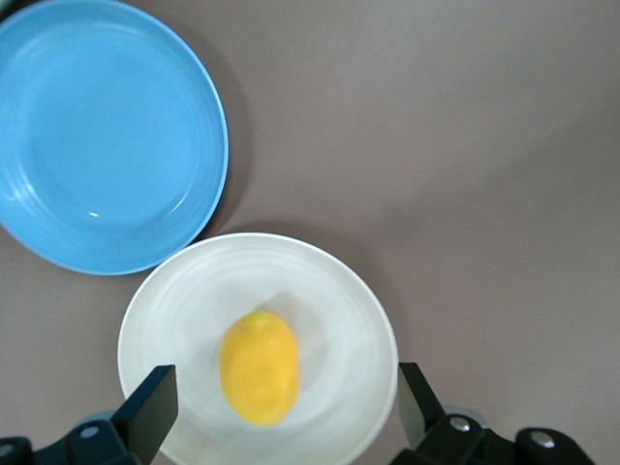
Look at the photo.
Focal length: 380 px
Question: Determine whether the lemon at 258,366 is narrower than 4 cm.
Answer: no

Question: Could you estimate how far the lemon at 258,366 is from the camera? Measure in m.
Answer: 0.257 m

